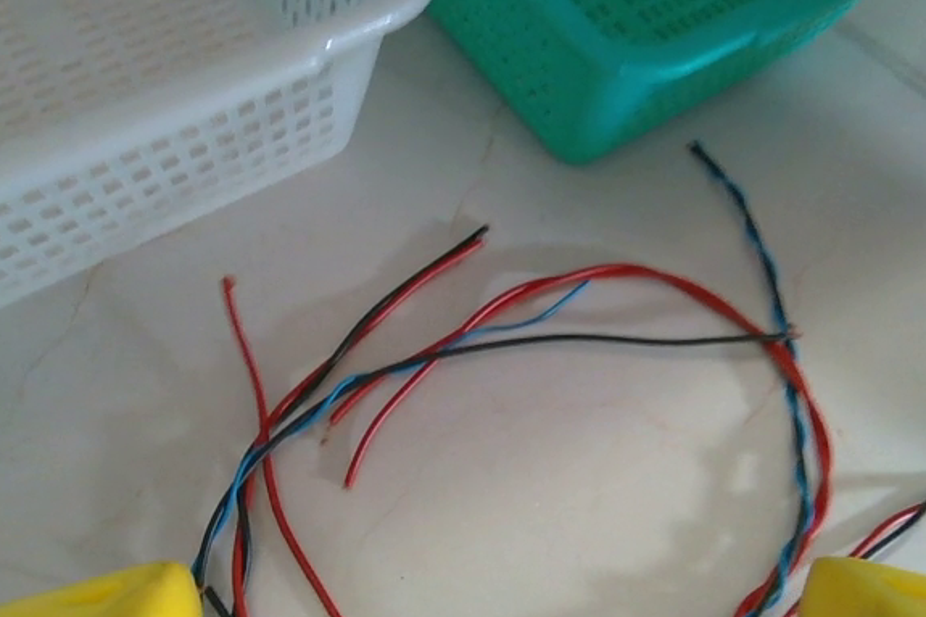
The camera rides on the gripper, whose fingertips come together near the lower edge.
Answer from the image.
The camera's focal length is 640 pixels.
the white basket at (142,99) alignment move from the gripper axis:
10 centimeters left / 6 centimeters up
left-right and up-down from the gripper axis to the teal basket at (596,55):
3 centimeters right / 7 centimeters up
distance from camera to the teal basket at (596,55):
20 centimeters
